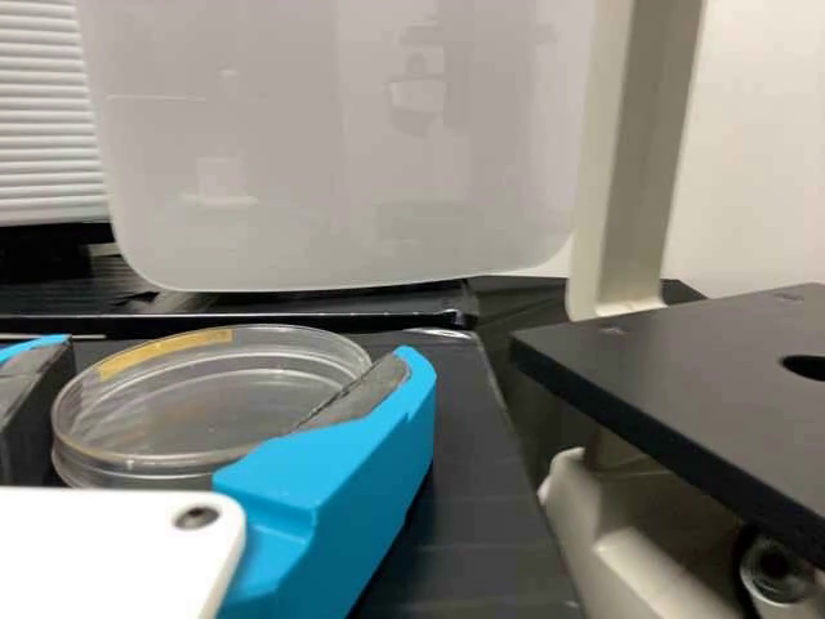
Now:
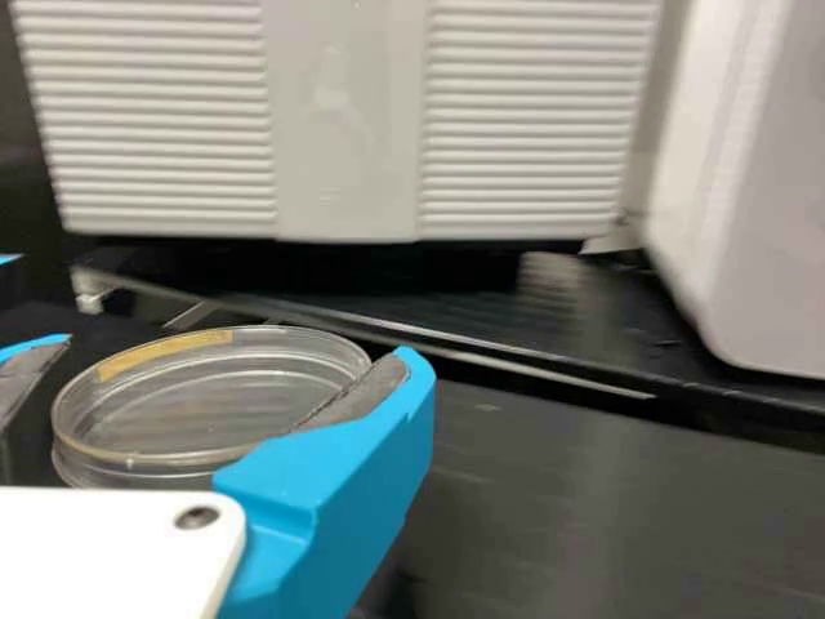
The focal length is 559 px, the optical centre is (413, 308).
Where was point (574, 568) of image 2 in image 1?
out of view
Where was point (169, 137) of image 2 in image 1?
out of view
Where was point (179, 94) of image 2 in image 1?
out of view
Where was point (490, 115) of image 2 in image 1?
out of view
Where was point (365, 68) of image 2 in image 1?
out of view
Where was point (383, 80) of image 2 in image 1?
out of view
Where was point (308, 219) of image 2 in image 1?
out of view
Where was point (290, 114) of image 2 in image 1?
out of view
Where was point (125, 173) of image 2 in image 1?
out of view
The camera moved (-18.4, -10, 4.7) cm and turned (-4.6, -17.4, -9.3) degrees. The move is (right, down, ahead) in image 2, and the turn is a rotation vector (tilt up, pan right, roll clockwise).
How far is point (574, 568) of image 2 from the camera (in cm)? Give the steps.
In image 1: out of view, so can't triangulate
Estimated depth ≈ 18.6 cm
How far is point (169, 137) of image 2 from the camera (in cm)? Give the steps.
In image 1: out of view, so can't triangulate
Estimated depth ≈ 30.7 cm
